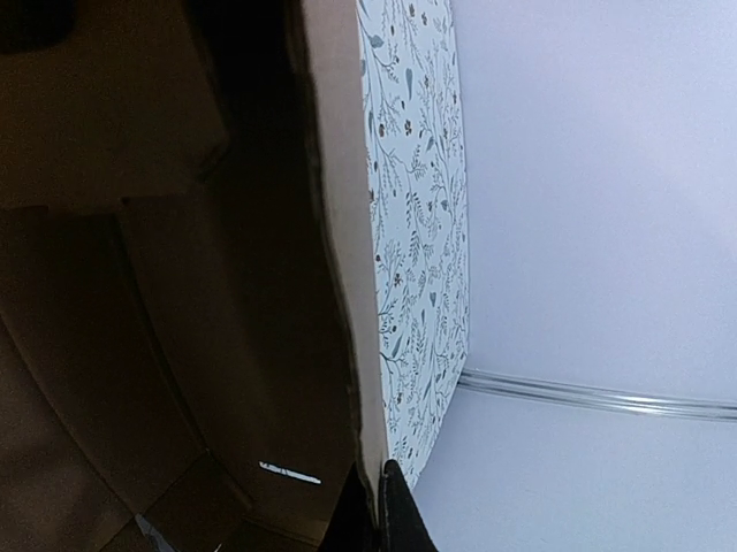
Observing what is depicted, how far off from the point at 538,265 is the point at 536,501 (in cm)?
39.8

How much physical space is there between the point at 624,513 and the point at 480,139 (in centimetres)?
65.2

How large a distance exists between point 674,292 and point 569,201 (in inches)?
9.85

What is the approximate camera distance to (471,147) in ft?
1.84

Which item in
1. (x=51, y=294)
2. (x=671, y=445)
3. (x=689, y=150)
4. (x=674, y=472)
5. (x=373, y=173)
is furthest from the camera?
(x=671, y=445)

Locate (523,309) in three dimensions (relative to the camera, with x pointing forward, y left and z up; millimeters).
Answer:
(667, -275, -65)

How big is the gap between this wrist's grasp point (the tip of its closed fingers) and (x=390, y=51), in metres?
0.32

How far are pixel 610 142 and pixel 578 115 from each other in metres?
0.06

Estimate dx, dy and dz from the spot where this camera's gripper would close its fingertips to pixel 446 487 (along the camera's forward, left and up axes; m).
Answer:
(0.496, -0.128, -0.309)

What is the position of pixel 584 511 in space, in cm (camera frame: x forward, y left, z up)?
(49.4, -35.0, -38.8)

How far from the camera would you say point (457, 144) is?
523 millimetres

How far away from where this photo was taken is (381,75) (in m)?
0.29

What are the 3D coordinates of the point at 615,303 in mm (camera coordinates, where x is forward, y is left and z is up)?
(581, -419, -50)

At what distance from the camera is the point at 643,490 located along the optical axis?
0.49 m

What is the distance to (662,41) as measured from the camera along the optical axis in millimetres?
357

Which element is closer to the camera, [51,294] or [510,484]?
[51,294]

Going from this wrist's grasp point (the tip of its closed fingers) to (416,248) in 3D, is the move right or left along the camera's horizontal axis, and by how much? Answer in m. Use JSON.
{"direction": "right", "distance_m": 0.046}

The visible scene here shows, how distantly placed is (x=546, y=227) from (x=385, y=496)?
582mm

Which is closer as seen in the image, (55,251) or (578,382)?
(55,251)

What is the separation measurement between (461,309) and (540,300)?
0.15 m

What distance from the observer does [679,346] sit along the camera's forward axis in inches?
21.90

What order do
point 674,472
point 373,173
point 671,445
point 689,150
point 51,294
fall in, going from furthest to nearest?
point 671,445 → point 674,472 → point 689,150 → point 373,173 → point 51,294

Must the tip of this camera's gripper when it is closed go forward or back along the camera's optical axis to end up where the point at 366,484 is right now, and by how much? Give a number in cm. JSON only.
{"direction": "back", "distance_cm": 1.9}

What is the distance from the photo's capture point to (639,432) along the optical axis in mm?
592

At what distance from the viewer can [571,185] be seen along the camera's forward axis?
1.719ft

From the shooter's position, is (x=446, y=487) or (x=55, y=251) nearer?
(x=55, y=251)

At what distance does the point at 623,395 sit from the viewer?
2.139ft
